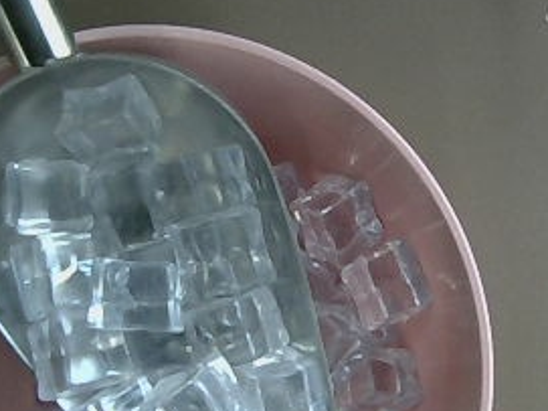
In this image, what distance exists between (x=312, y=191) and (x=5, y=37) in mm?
113

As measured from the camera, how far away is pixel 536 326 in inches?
13.86

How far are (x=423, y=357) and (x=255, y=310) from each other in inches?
2.70

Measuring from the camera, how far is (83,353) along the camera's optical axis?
0.279m

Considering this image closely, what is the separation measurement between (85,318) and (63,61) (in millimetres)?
75

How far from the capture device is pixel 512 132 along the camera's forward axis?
0.360 meters

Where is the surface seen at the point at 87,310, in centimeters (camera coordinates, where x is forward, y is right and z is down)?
(28.0, -5.5, 3.1)

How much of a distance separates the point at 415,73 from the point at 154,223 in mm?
135

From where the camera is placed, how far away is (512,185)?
358mm

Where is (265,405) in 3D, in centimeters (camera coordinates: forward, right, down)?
(27.5, -0.2, 5.9)

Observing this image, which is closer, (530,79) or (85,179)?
(85,179)

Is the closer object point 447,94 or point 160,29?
point 160,29

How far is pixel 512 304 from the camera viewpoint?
0.354 meters

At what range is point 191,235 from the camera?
28.3cm

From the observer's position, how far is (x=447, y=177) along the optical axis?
1.181 feet

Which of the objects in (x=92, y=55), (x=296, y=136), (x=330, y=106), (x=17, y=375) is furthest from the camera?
(x=17, y=375)

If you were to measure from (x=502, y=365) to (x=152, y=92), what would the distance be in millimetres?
173

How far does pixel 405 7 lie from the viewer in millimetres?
369

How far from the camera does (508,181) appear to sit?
0.358m

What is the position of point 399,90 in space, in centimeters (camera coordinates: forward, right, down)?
(36.5, 4.9, -4.5)

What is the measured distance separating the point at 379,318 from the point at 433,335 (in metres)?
0.019

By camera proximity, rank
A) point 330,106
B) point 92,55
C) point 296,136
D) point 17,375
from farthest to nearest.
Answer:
point 17,375 → point 296,136 → point 330,106 → point 92,55
